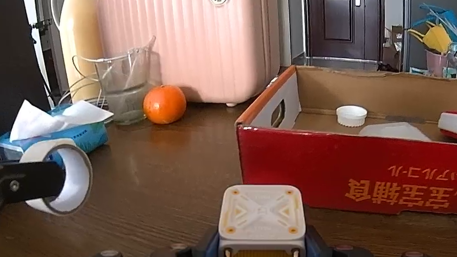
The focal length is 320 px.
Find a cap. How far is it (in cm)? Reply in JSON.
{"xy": [352, 116], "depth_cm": 40.2}
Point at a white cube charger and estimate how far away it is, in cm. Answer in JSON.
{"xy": [261, 234], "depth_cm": 12.6}
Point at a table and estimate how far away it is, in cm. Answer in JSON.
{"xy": [158, 174], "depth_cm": 32.9}
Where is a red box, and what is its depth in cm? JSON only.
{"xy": [412, 187], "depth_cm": 22.4}
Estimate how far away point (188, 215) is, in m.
0.264
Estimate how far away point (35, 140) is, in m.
0.305
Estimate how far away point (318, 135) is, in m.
0.224
